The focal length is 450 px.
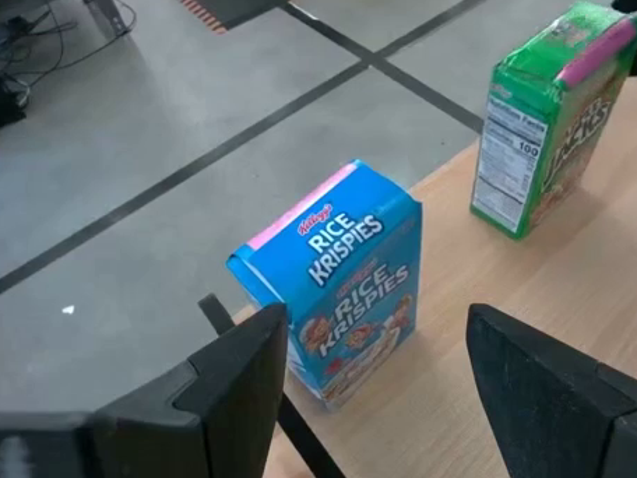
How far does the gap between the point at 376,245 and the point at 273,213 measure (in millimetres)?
1531

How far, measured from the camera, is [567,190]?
0.300 metres

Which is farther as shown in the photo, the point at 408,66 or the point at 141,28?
the point at 141,28

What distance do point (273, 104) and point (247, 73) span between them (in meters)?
0.296

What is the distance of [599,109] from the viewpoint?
24.6 centimetres

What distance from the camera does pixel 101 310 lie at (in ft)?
5.143

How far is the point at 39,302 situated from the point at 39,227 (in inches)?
14.77

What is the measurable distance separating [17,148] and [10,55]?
0.900 meters

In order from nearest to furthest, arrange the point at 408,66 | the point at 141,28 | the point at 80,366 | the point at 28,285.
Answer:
the point at 80,366, the point at 28,285, the point at 408,66, the point at 141,28

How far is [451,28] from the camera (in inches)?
85.86

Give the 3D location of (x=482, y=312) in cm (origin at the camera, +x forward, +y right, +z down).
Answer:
(9.7, 3.6, 1.6)

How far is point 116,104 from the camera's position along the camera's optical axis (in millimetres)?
2267

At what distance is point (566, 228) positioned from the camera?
296mm

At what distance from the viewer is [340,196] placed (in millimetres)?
177

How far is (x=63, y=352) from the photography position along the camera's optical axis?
4.910 ft

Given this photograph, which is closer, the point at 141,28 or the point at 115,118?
the point at 115,118

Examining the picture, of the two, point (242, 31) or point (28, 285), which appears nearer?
point (28, 285)

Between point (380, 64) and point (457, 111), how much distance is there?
481mm

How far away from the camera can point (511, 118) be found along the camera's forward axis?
0.742 feet

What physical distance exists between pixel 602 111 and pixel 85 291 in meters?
1.710

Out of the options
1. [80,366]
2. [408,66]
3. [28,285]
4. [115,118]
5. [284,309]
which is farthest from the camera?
[115,118]

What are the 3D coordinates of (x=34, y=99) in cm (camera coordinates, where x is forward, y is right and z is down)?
(240.6, -146.3, -71.7)

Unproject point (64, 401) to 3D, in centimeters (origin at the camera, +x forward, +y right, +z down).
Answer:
(139.3, -76.6, 49.3)
